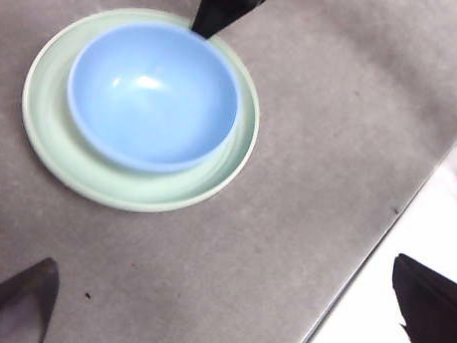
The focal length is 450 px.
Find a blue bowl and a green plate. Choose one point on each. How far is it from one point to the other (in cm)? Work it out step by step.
Blue bowl: at (152, 92), depth ≈ 46.3 cm
Green plate: at (114, 186), depth ≈ 40.3 cm
Offset across the image ≈ 9.6 cm
Depth offset = 46.3 − 40.3 = 6.0 cm
Total distance = √(offset across the image² + depth offset²) = √(9.6² + 6.0²) = 11.3 cm
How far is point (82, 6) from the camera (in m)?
0.536
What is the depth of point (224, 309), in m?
0.385
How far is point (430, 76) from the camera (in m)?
0.616
